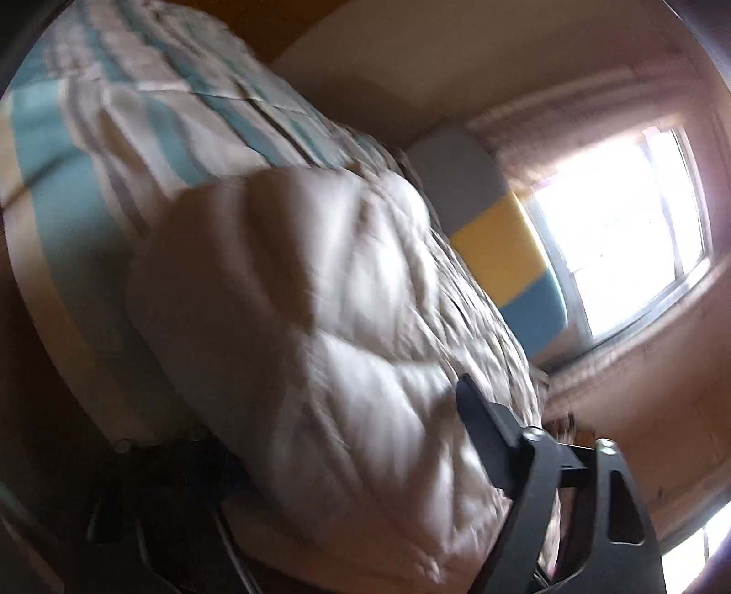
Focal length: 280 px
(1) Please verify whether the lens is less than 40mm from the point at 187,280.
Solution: no
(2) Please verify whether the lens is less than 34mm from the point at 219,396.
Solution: no
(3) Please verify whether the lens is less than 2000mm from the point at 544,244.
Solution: yes
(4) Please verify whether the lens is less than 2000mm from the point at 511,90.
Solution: yes
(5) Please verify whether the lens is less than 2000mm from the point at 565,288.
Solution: yes
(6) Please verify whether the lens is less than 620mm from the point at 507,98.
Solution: no
